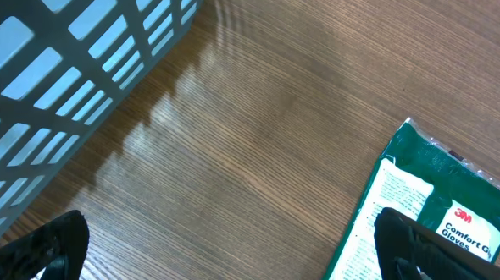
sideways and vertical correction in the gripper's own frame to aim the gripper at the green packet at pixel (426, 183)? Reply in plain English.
It's 7.2 in to the right and 3.5 in down in the gripper's frame.
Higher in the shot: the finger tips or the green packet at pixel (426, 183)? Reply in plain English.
The green packet at pixel (426, 183) is higher in the shot.
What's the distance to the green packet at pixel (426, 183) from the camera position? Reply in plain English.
It's about 10.1 in away.
